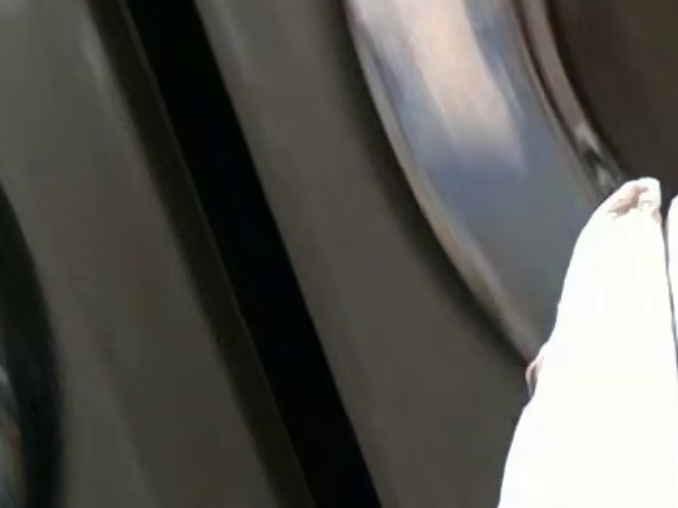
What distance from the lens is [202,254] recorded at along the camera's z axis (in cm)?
47.9

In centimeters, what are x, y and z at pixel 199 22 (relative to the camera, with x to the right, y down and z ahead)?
(-5.5, -9.7, 45.4)

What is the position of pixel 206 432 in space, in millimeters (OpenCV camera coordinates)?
(-57, 81, 482)

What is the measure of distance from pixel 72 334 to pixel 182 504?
8.9 centimetres

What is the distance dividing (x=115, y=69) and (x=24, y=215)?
0.075 m

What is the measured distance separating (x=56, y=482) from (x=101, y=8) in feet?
0.677

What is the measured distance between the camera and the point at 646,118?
387 mm

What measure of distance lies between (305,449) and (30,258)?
14.5 centimetres

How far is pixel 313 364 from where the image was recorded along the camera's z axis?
470 mm

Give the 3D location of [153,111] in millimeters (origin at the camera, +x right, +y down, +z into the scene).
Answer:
(-77, -61, 472)

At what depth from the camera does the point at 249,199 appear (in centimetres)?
46.4

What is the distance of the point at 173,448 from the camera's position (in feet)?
1.577

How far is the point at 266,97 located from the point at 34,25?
0.347 ft

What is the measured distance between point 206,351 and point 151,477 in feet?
0.199

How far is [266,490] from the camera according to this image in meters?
0.483

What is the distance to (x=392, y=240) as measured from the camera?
435 millimetres

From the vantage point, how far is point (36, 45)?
0.475m

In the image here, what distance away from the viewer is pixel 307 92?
437 millimetres
